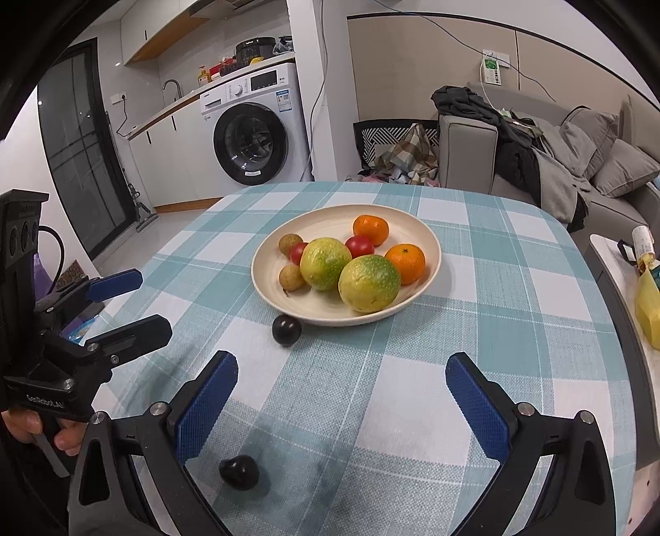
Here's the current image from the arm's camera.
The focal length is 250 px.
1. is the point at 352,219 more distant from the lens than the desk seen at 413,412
yep
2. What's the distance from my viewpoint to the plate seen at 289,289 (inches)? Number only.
10
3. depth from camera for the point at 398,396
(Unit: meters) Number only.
0.17
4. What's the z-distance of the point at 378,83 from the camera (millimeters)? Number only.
1331
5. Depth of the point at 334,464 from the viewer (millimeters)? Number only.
141
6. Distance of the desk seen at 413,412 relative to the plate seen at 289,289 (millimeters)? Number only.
169
